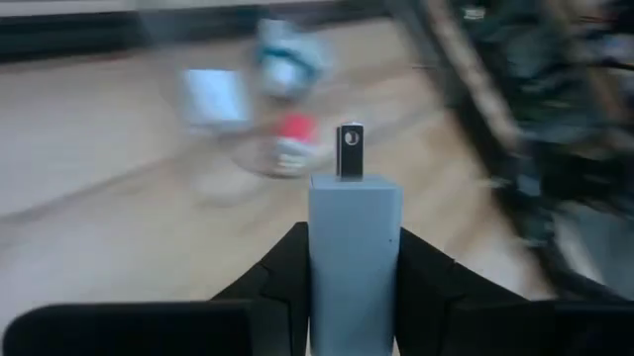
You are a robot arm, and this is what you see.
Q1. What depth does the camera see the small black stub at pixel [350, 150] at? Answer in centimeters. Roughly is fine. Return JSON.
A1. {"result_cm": 9}

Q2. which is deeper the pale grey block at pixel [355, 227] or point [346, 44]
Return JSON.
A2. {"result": "point [346, 44]"}

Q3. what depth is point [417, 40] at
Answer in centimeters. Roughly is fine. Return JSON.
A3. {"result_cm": 48}

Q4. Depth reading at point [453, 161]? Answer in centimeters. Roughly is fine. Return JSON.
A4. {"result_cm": 44}

